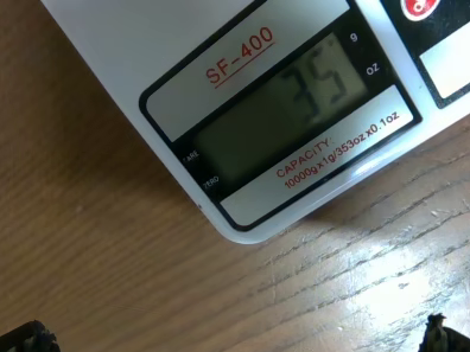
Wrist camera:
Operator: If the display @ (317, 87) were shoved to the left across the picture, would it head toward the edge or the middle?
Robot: the middle
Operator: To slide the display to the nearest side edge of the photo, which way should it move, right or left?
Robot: right
